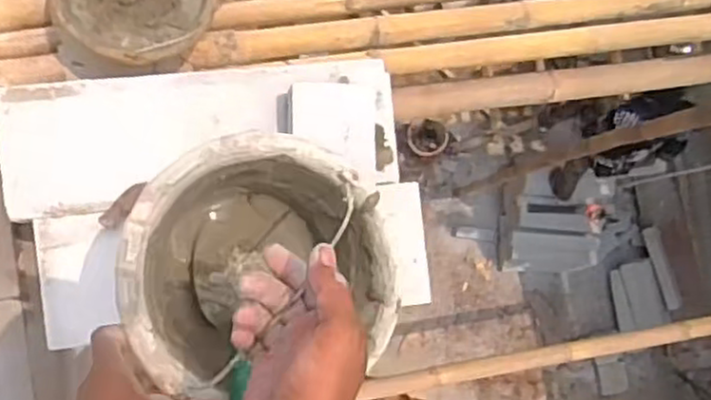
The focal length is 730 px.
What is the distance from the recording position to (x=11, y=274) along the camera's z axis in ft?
4.53

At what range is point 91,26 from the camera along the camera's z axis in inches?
46.23

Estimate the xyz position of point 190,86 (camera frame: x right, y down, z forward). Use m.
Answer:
(-0.250, -0.169, 1.115)

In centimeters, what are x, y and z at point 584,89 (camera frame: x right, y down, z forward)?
(51.2, -24.4, 167.6)

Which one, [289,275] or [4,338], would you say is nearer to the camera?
[289,275]

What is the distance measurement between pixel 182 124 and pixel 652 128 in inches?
80.27

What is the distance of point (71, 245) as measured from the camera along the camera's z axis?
109.5 cm

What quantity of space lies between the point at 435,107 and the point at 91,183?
80.3 cm

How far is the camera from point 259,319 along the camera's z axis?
48.2 cm

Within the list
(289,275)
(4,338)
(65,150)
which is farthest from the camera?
(4,338)

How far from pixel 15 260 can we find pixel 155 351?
953 millimetres

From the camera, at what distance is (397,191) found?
1.18 metres

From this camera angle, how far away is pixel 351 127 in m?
1.11

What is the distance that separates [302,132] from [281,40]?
1.238 feet

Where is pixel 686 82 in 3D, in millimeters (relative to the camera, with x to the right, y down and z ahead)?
(746, -262, 1690)

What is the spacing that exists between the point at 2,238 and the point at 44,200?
0.35 meters

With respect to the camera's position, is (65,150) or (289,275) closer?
(289,275)

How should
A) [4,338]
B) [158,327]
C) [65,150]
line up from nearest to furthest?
[158,327] → [65,150] → [4,338]

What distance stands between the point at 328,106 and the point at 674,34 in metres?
0.85

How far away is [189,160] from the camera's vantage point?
0.61 m

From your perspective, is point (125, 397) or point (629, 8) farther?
point (629, 8)

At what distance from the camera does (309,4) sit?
1423mm

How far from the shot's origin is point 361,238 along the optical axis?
714mm
